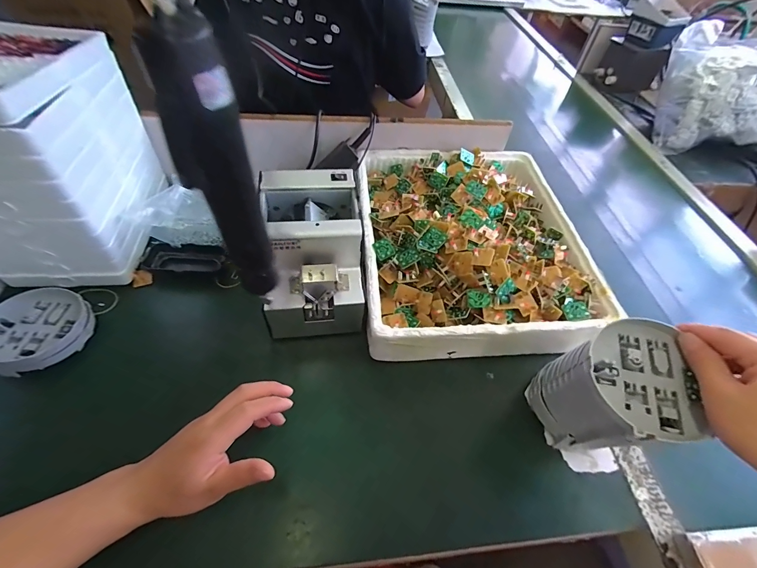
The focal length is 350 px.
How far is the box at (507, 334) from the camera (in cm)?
53.3
